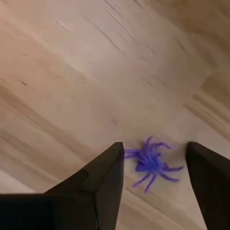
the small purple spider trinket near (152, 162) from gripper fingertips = 0.8 cm
